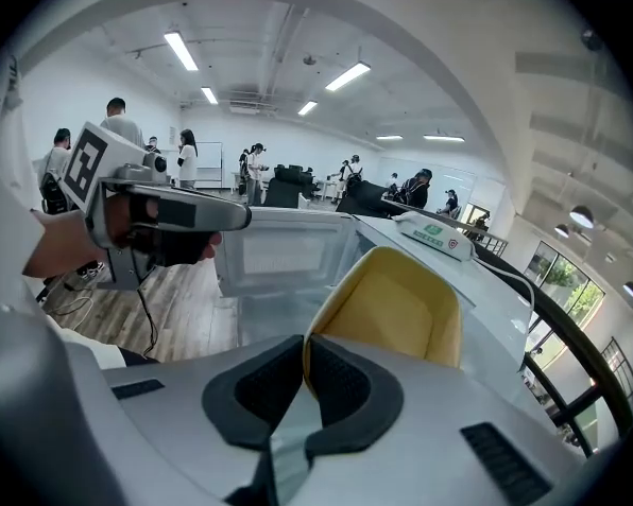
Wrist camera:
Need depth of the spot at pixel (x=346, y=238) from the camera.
44.8 centimetres from the camera.
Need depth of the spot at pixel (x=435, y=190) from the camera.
418.6 centimetres from the camera.
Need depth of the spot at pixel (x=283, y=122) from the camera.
458.3 centimetres from the camera.
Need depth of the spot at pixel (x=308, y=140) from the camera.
506.9 centimetres from the camera.
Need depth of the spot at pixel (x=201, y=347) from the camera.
85.1 centimetres from the camera.
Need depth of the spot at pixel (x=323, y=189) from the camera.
553.5 centimetres from the camera.
